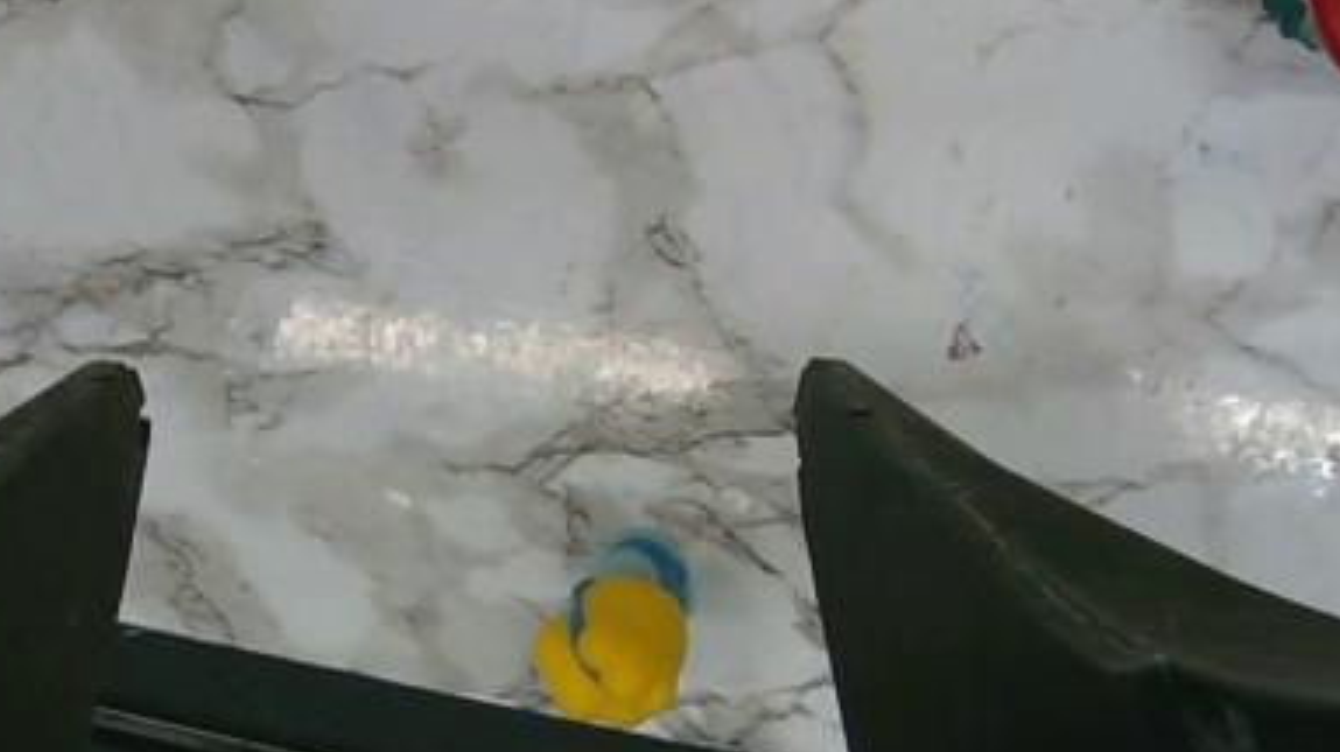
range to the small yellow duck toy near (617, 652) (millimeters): 283
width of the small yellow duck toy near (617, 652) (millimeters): 31
